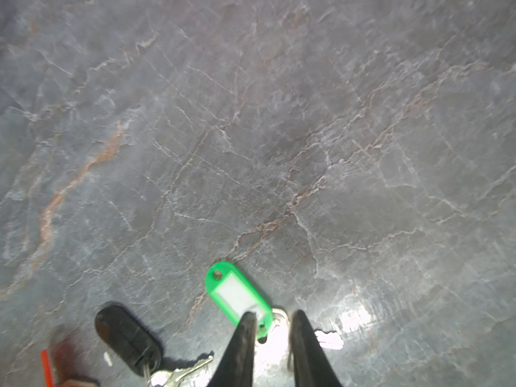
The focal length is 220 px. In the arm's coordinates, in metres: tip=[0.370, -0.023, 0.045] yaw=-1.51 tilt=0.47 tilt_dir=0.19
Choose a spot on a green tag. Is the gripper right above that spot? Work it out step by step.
Green tag: at (232, 292)
Spot straight below the gripper: (278, 282)
Offset right in the image ~ -0.028 m
Offset up in the image ~ -0.005 m
Image right, in the arm's axes = (cos(yaw), sin(yaw)) = (cos(-1.51), sin(-1.51)) = (0.061, -0.998)
Image up, in the arm's axes = (-sin(yaw), cos(yaw)) = (0.998, 0.061)
Move = offset right * image right + offset up * image up = -0.028 * (0.061, -0.998) + (-0.005) * (0.998, 0.061) = (-0.007, 0.028) m
Target = tip + move = (0.370, -0.023) + (-0.007, 0.028) = (0.363, 0.005) m
Distance to move = sqrt((-0.007)**2 + 0.028**2) = 0.029 m
Lined up (within 0.02 m)? 0.029 >= 0.02, so no
